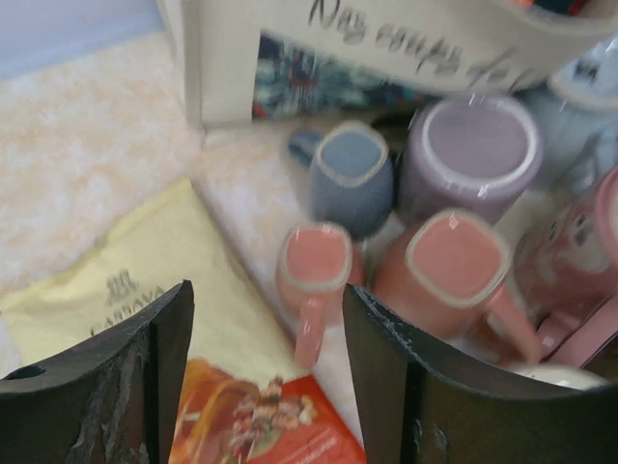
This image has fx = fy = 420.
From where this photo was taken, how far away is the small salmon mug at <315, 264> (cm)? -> 25.5 centimetres.
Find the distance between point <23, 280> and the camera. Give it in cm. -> 35.7 centimetres.
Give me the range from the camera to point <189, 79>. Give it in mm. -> 300 millimetres.
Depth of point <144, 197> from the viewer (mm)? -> 377 millimetres.
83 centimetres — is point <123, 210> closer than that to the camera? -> Yes.
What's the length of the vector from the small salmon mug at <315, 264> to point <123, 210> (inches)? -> 8.5 inches.
